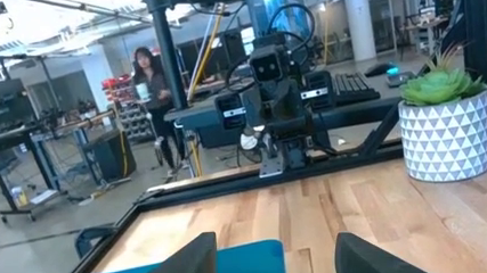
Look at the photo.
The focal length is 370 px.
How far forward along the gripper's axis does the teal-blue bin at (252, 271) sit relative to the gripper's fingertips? Looks like 267 millimeters.
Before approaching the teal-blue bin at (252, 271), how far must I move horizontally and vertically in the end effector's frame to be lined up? It's 1 millimeter to the left and 183 millimeters down.
